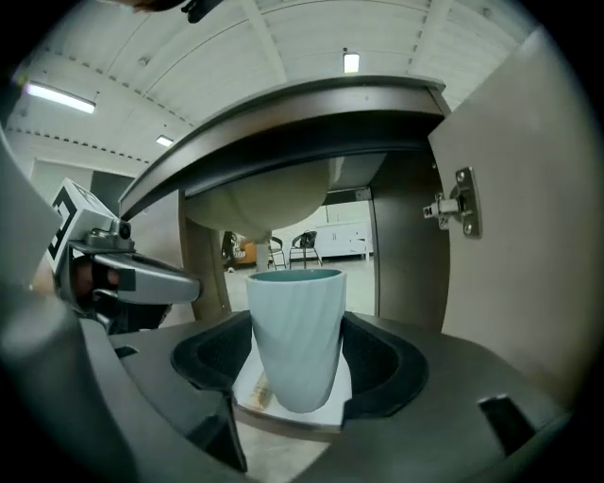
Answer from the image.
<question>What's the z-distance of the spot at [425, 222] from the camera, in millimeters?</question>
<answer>179mm</answer>
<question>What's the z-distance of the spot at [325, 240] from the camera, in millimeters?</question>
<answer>2734mm</answer>
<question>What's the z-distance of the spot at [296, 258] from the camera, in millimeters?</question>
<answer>3342mm</answer>
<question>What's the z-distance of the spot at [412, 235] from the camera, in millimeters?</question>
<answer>225mm</answer>
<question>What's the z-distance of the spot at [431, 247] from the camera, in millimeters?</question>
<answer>168mm</answer>
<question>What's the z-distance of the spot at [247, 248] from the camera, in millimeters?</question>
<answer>2973mm</answer>
